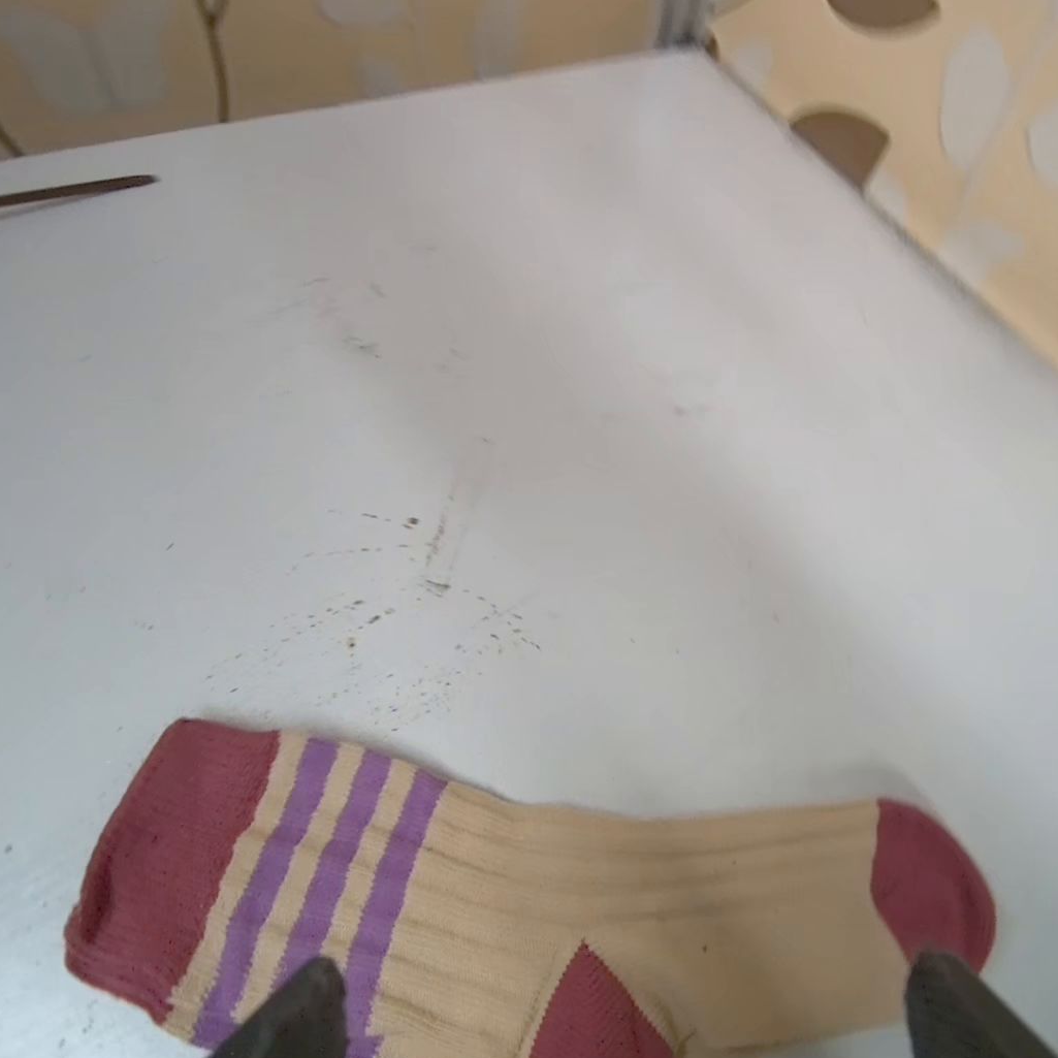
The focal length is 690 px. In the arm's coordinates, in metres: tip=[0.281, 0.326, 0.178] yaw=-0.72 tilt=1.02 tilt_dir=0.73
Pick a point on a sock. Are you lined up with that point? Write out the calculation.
Sock: at (568, 956)
Spot straight below the gripper: (527, 1027)
Gap right in the picture ≈ 0.013 m
Gap up in the picture ≈ 0.020 m
Picture right, in the arm's axes = (cos(yaw), sin(yaw)) = (cos(-0.72), sin(-0.72)) = (0.752, -0.659)
Picture up, in the arm's axes = (-sin(yaw), cos(yaw)) = (0.659, 0.752)
Move = gap right × picture right + gap up × picture up = 0.013 × (0.752, -0.659) + 0.020 × (0.659, 0.752) = (0.023, 0.006) m
New position = tip + move = (0.281, 0.326) + (0.023, 0.006) = (0.304, 0.332) m
Distance to move = √(0.023² + 0.006²) = 0.024 m
Lined up (within 0.02 m)? 0.024 ≥ 0.02, so no
